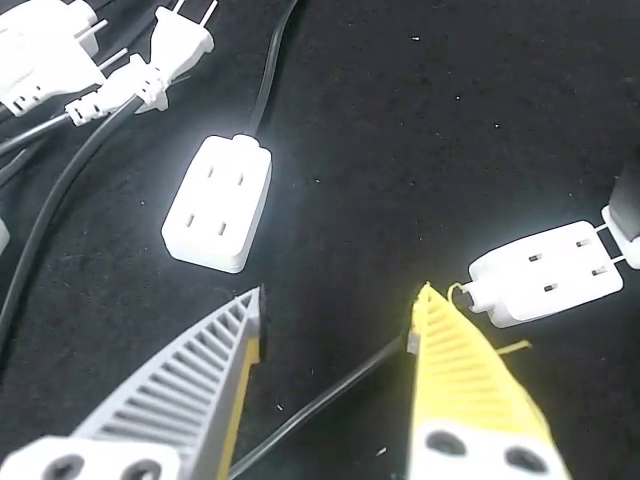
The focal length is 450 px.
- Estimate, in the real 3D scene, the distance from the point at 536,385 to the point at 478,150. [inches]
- 4in
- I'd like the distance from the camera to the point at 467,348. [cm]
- 10cm
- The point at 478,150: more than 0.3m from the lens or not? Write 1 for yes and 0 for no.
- 0
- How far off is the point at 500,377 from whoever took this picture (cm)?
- 9cm
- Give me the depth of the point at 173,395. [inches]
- 3in
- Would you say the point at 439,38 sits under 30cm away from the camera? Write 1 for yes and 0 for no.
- 1
